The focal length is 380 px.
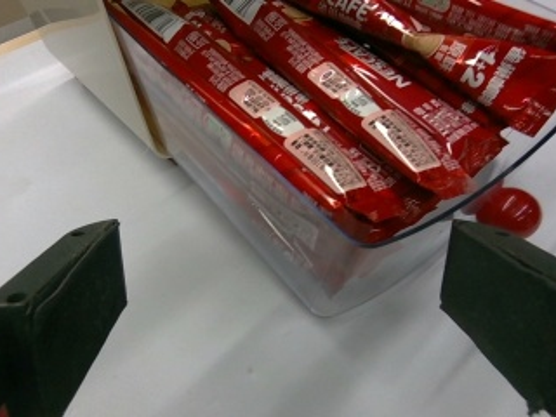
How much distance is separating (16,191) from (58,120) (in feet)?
0.211

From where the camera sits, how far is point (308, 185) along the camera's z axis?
10.1cm

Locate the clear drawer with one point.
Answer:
(395, 238)

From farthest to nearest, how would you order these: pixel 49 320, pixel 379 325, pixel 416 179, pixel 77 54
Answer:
pixel 77 54 → pixel 379 325 → pixel 416 179 → pixel 49 320

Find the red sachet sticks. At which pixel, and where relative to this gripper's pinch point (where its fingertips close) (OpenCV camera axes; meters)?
(336, 131), offset (0.018, -0.034, 0.018)

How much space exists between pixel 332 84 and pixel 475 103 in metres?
0.055

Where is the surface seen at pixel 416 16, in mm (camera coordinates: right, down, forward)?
(56, -78, 156)

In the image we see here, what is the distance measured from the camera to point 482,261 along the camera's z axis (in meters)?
0.083

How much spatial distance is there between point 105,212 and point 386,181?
0.135 meters

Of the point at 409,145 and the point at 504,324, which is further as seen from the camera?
the point at 409,145

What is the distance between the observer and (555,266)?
73mm

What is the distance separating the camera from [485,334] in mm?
83

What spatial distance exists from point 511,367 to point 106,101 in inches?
8.12

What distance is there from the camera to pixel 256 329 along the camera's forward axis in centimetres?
13.9

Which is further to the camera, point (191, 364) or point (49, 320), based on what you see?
point (191, 364)

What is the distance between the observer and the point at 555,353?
67 millimetres

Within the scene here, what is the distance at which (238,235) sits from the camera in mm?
167

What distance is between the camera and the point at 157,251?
0.165 metres

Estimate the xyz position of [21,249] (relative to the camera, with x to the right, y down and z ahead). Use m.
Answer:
(-0.122, 0.019, 0.170)
